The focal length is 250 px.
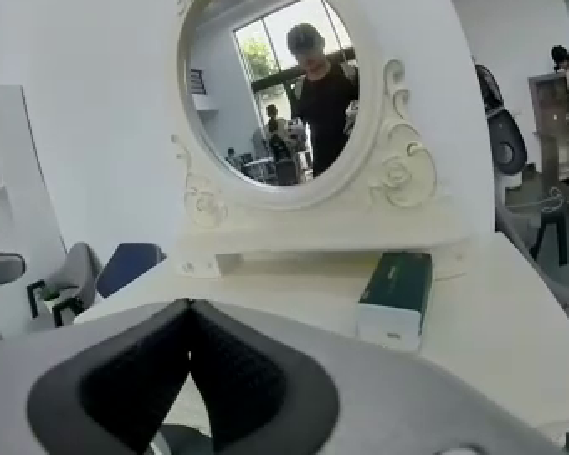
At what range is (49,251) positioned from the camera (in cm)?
114.6

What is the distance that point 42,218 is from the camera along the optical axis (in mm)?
1099

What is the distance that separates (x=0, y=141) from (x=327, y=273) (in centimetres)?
181.4

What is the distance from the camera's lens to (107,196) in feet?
2.95

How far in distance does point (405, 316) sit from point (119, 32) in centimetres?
106.1

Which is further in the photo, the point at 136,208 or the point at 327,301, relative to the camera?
the point at 136,208

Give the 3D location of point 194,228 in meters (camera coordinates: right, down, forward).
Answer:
(-0.271, 0.008, 0.754)

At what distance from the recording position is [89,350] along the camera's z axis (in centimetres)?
5.8

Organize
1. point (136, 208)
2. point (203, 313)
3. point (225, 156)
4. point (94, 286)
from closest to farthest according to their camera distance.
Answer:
point (203, 313) → point (225, 156) → point (136, 208) → point (94, 286)

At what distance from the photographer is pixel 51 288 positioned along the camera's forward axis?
105.4 centimetres

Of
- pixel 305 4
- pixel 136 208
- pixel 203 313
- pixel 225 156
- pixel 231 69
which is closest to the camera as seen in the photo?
pixel 203 313

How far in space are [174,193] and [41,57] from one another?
118.0 cm

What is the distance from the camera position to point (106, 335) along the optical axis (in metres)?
0.07

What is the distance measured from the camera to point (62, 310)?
2.767 feet

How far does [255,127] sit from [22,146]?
1.54m

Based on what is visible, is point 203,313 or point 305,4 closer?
point 203,313

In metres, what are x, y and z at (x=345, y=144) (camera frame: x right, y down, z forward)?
(0.141, -0.178, 0.567)

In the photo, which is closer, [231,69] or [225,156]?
[231,69]

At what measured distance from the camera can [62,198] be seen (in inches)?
41.79

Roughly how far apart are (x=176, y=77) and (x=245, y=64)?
0.653ft

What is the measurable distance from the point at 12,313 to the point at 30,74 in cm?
146.1

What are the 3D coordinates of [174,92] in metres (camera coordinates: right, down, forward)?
(-0.286, -0.375, 0.591)

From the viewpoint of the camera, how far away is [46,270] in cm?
112.4
